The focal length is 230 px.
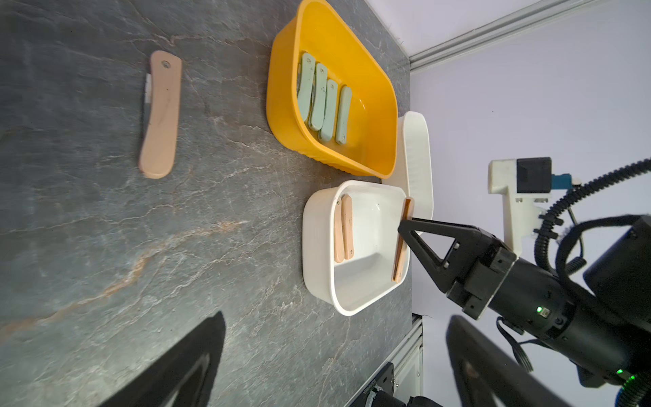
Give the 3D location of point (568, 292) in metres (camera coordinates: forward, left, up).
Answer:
(0.183, -0.193, -0.069)

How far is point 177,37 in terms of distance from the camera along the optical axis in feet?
0.68

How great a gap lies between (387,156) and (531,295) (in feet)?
0.89

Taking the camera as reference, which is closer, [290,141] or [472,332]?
[472,332]

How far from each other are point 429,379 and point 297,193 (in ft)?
2.37

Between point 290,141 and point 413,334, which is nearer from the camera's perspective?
point 290,141

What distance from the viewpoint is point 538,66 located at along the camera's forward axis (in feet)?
1.75

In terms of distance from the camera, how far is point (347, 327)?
39.8cm

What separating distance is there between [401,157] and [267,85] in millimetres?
276

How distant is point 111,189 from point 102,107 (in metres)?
0.06

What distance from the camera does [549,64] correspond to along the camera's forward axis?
1.714 feet

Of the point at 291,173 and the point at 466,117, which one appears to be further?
the point at 466,117

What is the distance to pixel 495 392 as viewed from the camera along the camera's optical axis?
0.07 metres

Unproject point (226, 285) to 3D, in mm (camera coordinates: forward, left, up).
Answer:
(235, 105, -81)

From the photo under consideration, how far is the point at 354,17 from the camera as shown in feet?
1.43

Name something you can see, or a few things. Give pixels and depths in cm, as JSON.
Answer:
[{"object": "loose knife", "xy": [159, 116], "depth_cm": 18.7}]

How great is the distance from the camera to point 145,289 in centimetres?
18.5

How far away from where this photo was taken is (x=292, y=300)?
30.2 centimetres
